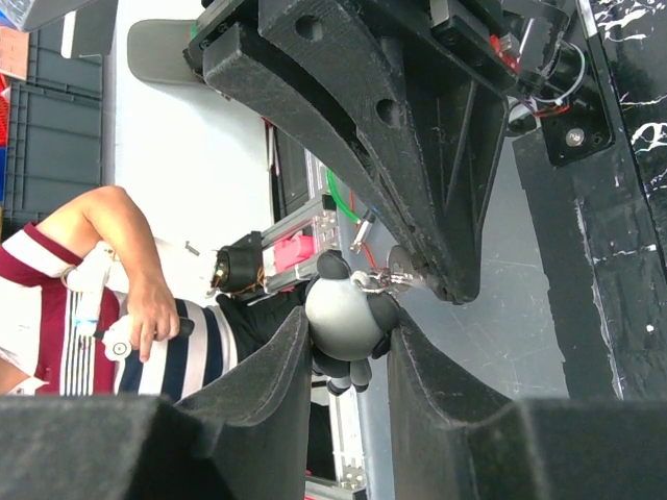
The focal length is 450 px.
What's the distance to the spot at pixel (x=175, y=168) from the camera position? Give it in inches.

~93 inches.

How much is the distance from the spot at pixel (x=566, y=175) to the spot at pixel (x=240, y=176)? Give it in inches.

~89 inches.

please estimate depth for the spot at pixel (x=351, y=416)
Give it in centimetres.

~80 centimetres.

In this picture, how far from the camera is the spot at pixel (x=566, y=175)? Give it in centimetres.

~49 centimetres.

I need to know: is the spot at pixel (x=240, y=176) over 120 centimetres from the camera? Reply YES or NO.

YES.

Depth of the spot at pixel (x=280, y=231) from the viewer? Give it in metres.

~0.99 metres.

